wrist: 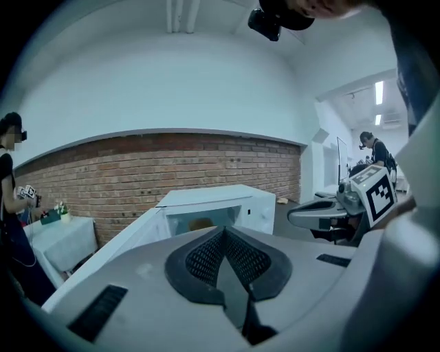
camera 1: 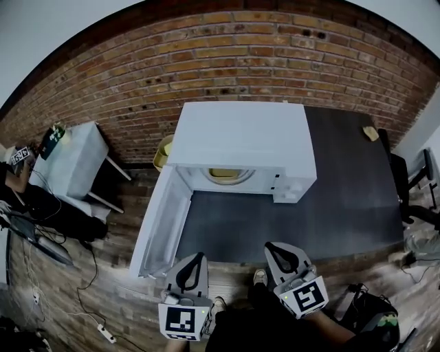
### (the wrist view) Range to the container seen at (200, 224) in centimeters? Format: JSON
{"result_cm": 49.1}

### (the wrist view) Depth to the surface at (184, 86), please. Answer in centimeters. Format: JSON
{"result_cm": 63.2}

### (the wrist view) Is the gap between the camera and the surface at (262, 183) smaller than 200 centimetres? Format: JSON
{"result": true}

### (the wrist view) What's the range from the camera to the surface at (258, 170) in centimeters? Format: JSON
{"result_cm": 103.7}

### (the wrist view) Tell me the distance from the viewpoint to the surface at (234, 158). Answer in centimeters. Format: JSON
{"result_cm": 94.3}

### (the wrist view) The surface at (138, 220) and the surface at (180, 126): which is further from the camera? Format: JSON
{"result": "surface at (180, 126)"}

